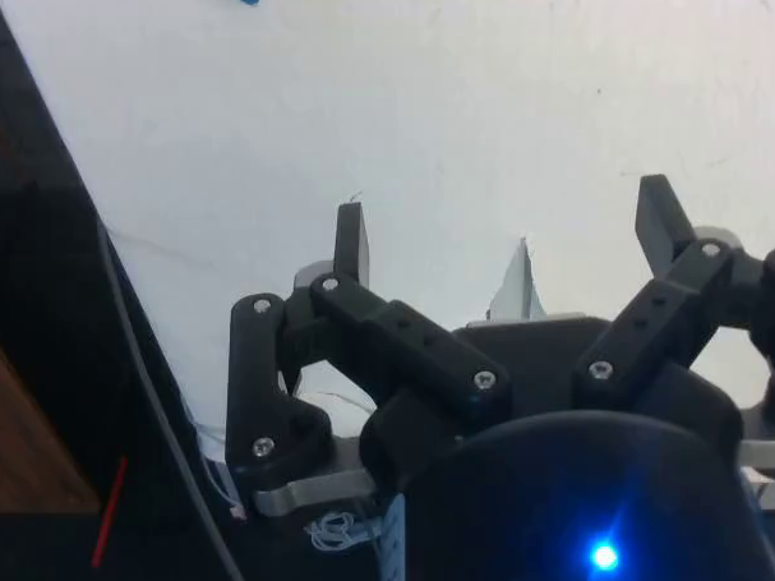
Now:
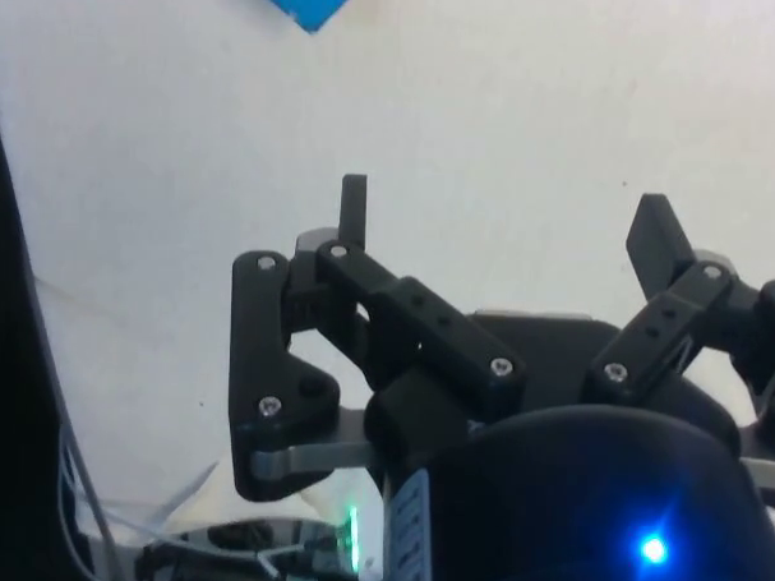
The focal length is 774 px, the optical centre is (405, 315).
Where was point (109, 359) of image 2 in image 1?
[188, 305]
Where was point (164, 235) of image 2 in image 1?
[201, 193]
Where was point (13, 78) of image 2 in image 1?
[52, 78]
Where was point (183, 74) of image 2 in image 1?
[177, 52]
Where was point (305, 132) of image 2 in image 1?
[289, 84]
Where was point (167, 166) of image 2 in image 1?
[187, 133]
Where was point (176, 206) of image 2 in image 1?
[204, 166]
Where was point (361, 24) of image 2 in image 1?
out of view
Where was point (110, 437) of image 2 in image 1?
[208, 373]
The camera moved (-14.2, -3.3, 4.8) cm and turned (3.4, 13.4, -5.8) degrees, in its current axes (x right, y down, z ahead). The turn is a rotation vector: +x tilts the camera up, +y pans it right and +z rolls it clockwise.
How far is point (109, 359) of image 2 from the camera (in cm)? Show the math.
Match in image 1: (188, 305)
Lens distortion: small
Without the rotation = (188, 305) rotated by (-3.4, -13.4, 5.8) degrees = (-25, 318)
Shift in x = -25 − 109 = -134 px
Pixels from centre = -25 − 405 = -430 px
Depth = (focal length × move right − pixels from centre × move ahead) / shift = (774 × (-14.2) − (-430) × 4.8) / (-134) = (-10990.8 − (-2064)) / (-134) = -8926.8 / (-134) = 66.6 cm
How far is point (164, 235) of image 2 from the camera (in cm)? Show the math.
Match in image 1: (201, 193)
Lens distortion: small
Without the rotation = (201, 193) rotated by (-3.4, -13.4, 5.8) degrees = (7, 199)
Shift in x = 7 − 164 = -157 px
Pixels from centre = 7 − 405 = -398 px
Depth = (focal length × move right − pixels from centre × move ahead) / shift = (774 × (-14.2) − (-398) × 4.8) / (-157) = (-10990.8 − (-1910.4)) / (-157) = -9080.4 / (-157) = 57.8 cm
